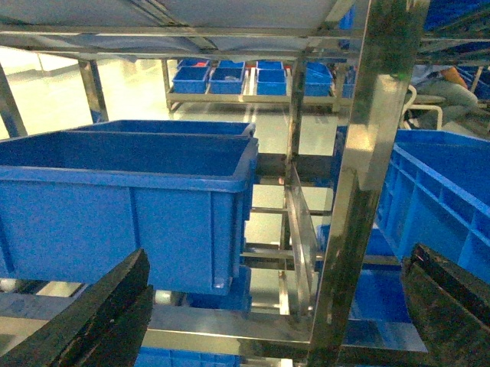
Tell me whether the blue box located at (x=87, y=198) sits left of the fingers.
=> yes
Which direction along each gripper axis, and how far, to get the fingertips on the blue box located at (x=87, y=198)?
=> 21.4 centimetres left / 13.9 centimetres down / 26.0 centimetres forward
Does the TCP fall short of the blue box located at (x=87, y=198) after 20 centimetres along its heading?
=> yes
